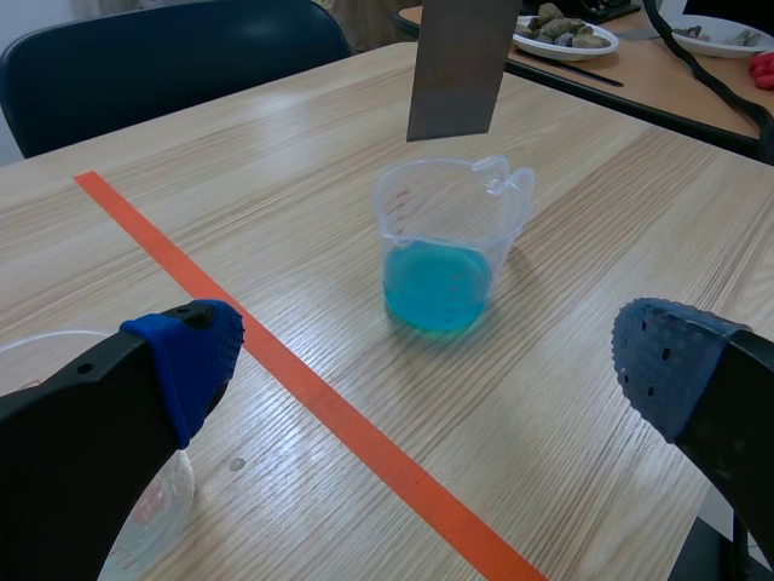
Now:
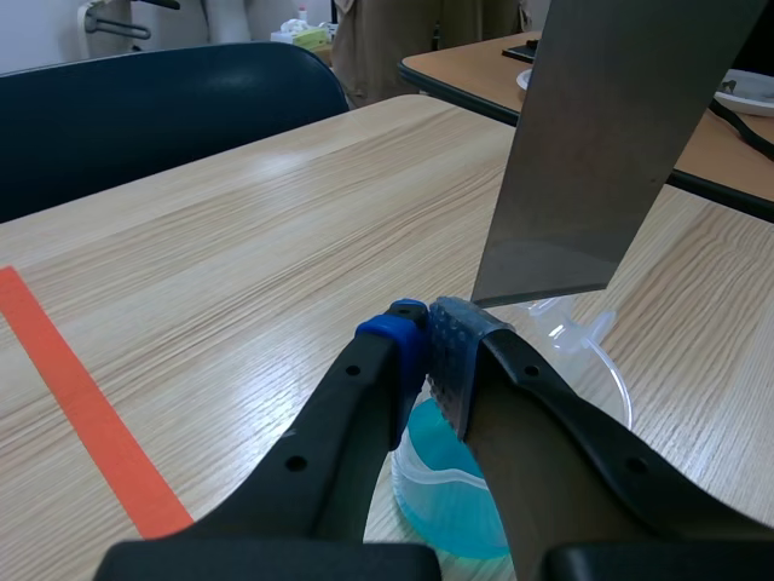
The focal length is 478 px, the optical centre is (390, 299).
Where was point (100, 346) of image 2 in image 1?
[171, 220]
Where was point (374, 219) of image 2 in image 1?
[372, 138]
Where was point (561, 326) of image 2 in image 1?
[496, 179]
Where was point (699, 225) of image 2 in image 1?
[639, 142]
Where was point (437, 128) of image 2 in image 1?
hidden
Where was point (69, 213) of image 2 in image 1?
[130, 134]
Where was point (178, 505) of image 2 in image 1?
[239, 306]
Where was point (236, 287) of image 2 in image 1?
[267, 183]
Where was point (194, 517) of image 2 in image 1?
[250, 312]
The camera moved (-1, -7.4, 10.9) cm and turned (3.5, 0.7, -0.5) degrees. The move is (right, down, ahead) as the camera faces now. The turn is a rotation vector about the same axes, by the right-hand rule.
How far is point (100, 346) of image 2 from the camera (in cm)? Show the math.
Same point in image 1: (171, 220)
Lens distortion: small
With the camera's turn undone = (171, 220) rotated by (-3.5, -0.7, 0.5) degrees = (166, 247)
Disparity in y = 247 - 346 = -99 px
Pixels from centre = 247 - 299 = -52 px
Depth = (focal length * move down - pixels from centre * move ahead) / disparity = (478 * (-7.4) - (-52) * 10.9) / (-99) = (-3537.2 - (-566.8)) / (-99) = -2970.4 / (-99) = 30.0 cm
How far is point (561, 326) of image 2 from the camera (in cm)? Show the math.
Same point in image 1: (496, 179)
Lens distortion: small
With the camera's turn undone = (496, 179) rotated by (-3.5, -0.7, 0.5) degrees = (489, 211)
Disparity in y = 211 - 326 = -115 px
Pixels from centre = 211 - 299 = -88 px
Depth = (focal length * move down - pixels from centre * move ahead) / disparity = (478 * (-7.4) - (-88) * 10.9) / (-115) = (-3537.2 - (-959.2)) / (-115) = -2578 / (-115) = 22.4 cm
